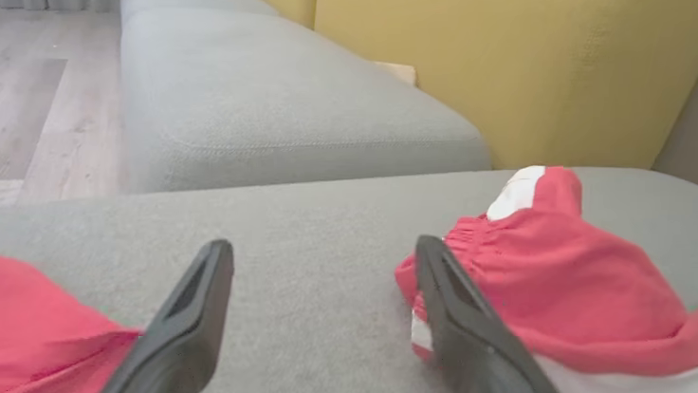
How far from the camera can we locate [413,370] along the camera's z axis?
0.800 ft

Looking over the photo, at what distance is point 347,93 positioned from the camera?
784 mm

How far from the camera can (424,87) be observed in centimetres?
105.2

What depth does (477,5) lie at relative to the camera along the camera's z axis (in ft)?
2.941

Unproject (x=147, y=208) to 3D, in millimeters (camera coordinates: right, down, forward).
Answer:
(-164, 10, 368)

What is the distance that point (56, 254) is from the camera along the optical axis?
0.291 m

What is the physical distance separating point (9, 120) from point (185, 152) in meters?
1.144

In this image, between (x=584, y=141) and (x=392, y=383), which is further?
(x=584, y=141)

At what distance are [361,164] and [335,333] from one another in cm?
44.2

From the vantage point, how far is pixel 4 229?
31.8cm

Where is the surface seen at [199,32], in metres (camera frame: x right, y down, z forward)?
(-0.336, -0.369, 1.034)

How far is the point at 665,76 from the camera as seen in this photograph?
777mm

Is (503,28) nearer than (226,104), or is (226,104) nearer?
(226,104)

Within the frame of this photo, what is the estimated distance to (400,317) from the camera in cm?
27.8

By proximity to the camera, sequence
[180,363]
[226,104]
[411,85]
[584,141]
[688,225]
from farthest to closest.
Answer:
[411,85] > [584,141] > [226,104] > [688,225] > [180,363]

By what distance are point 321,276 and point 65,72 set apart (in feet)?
6.651

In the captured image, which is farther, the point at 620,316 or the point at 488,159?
the point at 488,159

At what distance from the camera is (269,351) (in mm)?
241

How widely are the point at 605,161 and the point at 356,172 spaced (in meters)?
0.459

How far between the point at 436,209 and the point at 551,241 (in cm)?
20.6

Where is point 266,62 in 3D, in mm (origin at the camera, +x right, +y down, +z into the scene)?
(-156, -252, 870)

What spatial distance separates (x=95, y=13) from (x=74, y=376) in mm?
3594

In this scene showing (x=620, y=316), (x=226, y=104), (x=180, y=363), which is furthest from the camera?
(x=226, y=104)
